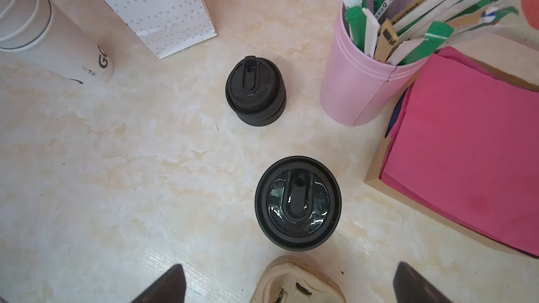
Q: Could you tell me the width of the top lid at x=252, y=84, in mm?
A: 75 mm
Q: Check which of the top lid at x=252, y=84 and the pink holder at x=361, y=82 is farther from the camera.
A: The top lid
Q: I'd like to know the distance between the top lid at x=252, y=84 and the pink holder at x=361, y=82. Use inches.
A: 5.9 in
